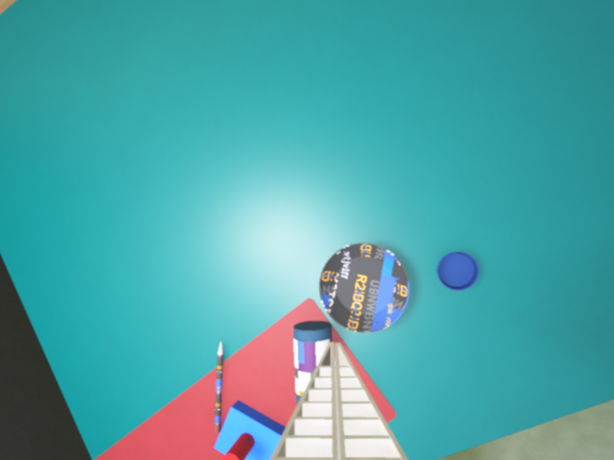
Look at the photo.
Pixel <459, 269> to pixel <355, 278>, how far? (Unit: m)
0.136 meters
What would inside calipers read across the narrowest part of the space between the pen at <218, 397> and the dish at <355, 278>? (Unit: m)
0.175 meters
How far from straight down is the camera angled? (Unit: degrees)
16°
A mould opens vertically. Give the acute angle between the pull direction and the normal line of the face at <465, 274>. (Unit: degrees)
1°
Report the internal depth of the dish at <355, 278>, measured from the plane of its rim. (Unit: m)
0.021 meters
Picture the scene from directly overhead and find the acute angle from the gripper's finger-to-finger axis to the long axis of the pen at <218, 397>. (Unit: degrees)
87°
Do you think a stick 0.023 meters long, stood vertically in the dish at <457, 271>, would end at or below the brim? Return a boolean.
false
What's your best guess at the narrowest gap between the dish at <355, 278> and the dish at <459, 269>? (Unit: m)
0.039 meters
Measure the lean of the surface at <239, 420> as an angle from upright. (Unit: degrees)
90°
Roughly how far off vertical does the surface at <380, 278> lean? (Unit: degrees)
90°
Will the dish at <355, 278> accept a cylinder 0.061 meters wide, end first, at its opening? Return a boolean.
true
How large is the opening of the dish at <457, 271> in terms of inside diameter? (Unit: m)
0.047 meters
